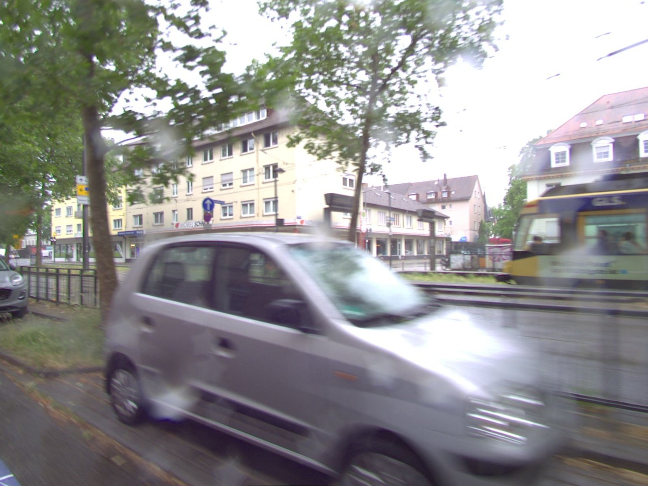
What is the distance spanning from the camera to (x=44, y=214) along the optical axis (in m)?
11.7

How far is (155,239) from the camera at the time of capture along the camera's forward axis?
3367 mm

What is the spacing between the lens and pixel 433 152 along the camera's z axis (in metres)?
13.9

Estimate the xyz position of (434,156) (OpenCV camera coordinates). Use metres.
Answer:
(3.74, -2.84, 14.08)

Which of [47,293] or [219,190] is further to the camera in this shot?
[219,190]

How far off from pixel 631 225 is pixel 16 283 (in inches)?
602

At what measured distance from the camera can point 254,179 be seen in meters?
34.9

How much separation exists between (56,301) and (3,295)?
2098 millimetres

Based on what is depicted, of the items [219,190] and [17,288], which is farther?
[219,190]

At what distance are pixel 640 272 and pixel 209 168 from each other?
34.2 metres

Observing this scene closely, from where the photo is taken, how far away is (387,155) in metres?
13.8

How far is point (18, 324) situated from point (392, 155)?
11.4 metres

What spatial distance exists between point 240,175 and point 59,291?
26.4 m

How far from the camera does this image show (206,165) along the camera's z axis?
38622 millimetres

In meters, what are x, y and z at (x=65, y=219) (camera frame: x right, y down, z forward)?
(-39.18, -3.51, 58.49)

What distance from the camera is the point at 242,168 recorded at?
1404 inches

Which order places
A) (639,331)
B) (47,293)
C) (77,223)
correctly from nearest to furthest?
(47,293) < (639,331) < (77,223)

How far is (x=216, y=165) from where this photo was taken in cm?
3789

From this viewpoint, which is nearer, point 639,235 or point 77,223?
point 639,235

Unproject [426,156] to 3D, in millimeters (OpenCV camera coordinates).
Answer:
(3270, -2710, 13245)

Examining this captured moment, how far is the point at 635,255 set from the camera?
11.5m

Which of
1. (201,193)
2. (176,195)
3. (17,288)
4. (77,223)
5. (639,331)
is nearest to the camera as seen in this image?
(17,288)

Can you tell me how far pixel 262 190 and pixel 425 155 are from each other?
878 inches
